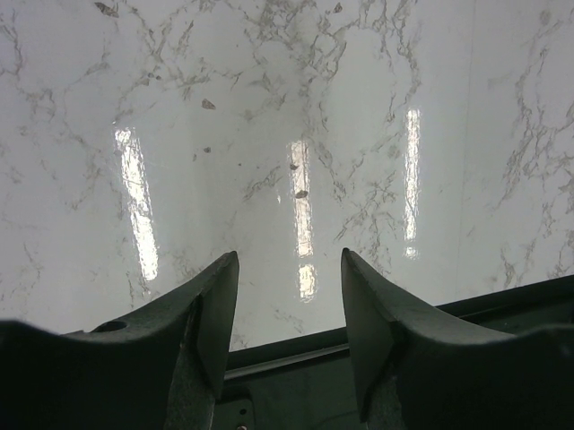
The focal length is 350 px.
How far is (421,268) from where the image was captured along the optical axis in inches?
14.06

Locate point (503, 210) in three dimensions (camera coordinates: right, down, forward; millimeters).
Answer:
(223, -7, 368)

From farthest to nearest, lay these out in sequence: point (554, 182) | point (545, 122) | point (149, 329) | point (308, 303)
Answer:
point (554, 182)
point (545, 122)
point (308, 303)
point (149, 329)

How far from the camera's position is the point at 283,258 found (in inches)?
12.29

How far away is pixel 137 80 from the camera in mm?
248

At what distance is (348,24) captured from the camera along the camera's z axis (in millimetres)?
278

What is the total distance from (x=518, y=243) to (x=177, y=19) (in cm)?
39.8

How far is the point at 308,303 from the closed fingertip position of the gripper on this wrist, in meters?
0.192

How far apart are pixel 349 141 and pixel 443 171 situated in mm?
104

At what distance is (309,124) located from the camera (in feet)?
0.950

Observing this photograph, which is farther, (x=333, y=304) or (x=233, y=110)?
(x=333, y=304)

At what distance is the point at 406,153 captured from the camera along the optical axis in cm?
32.1

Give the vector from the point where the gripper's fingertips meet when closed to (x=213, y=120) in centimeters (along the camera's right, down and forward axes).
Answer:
(-5.8, -9.2, 11.9)

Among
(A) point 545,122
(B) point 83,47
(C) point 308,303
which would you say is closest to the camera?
(B) point 83,47

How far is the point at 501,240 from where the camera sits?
37.8 centimetres

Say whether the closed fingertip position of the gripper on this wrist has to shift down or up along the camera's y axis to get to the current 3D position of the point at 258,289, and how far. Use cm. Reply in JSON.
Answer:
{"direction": "down", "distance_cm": 4.7}

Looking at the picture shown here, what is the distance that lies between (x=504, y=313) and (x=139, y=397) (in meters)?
0.450

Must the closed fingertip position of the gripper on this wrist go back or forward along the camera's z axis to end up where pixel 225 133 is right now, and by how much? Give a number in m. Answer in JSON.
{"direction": "forward", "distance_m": 0.123}

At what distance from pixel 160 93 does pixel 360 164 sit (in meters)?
0.172

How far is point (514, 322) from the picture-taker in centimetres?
41.3

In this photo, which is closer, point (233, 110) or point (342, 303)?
point (233, 110)

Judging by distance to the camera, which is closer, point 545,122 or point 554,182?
point 545,122

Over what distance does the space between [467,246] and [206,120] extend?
0.946 ft

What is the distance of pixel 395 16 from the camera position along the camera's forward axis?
0.287m

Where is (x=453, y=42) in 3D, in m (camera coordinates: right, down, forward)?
(0.142, -0.153, 0.307)

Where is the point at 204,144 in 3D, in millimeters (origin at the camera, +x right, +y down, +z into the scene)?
(-68, -55, 270)

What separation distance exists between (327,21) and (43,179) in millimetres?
242
